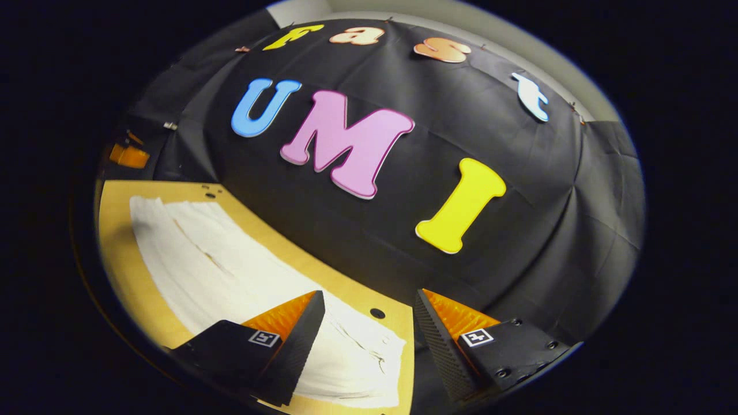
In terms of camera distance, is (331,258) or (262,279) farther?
(331,258)

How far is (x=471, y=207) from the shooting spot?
466mm

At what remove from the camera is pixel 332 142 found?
0.488 meters

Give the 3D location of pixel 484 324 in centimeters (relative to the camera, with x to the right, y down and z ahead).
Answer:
(6.3, 7.0, 6.9)

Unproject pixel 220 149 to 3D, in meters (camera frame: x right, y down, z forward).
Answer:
(-0.685, -0.325, 0.590)

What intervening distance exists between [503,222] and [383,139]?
0.449 meters

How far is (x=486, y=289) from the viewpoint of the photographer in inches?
19.84

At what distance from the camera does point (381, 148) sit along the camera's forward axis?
472 mm

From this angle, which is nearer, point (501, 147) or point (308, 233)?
point (501, 147)

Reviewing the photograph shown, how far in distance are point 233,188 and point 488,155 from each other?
3.099 ft

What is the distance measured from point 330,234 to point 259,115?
581mm

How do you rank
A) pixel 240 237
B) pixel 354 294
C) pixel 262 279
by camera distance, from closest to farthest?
pixel 262 279 → pixel 240 237 → pixel 354 294

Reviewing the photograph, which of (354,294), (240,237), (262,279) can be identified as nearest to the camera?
(262,279)

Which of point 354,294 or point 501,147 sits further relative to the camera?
point 354,294

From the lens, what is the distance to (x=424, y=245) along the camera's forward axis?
518mm

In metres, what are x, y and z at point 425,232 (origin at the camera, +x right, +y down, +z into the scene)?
(0.158, 0.066, 0.504)

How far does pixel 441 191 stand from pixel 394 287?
0.398 metres

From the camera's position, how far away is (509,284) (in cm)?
48.1

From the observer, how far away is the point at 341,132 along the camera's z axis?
47.7 centimetres

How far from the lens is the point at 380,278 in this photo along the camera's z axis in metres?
0.592

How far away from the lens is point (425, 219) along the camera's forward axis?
19.56 inches

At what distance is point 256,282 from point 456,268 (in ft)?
1.860

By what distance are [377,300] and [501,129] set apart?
75.3 cm
